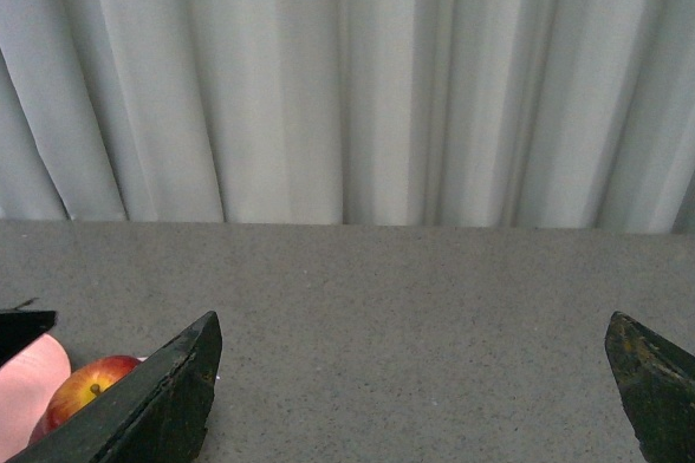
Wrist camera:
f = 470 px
1. Is moving up or moving down in the wrist cam view what aims the gripper at the apple?
Down
2. Relative to my fingertips, how far to the side is the apple? Round it. Write numbers in words.
Left: nineteen centimetres
3. How much reach is still needed along the approach axis to get level with the apple? Round it. Write numbers in words.
Fourteen centimetres
